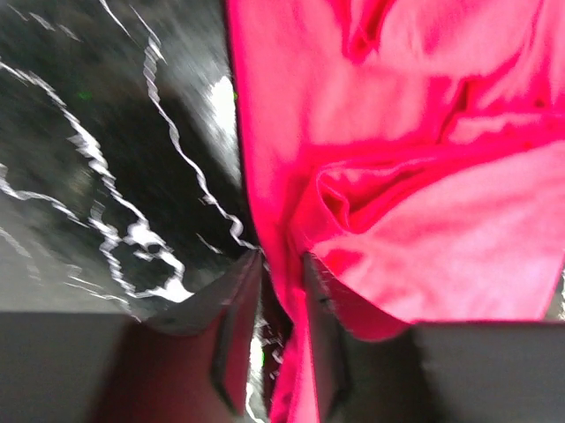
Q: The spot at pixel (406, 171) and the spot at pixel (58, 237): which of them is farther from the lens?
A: The spot at pixel (406, 171) is further.
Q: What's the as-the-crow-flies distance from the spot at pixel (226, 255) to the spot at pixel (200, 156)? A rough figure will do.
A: It's about 0.04 metres.
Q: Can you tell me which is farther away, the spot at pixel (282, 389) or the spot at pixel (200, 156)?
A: The spot at pixel (282, 389) is deeper.
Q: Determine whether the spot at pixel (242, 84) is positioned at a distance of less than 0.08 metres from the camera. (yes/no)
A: No.
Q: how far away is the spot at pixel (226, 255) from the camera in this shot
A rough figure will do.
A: The depth is 0.15 metres.
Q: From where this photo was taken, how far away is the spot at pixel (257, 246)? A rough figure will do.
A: It's 0.15 metres away.
